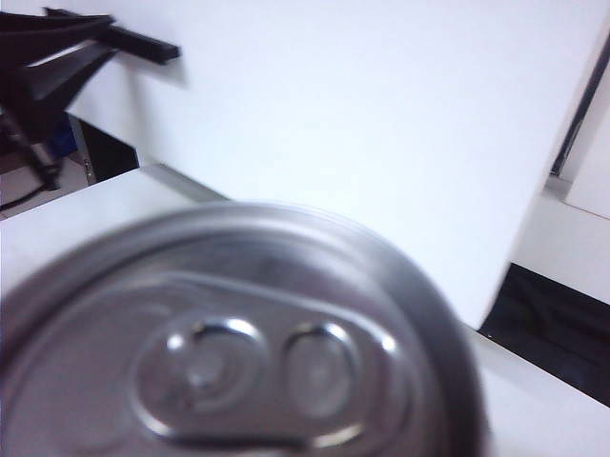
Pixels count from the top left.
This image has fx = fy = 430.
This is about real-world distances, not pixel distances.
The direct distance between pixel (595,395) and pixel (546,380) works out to 94 millimeters.
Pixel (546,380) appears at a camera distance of 343 millimeters.
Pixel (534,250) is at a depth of 367 millimeters.
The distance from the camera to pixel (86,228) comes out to 469 millimeters.
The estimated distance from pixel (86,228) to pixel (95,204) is 47 millimeters.
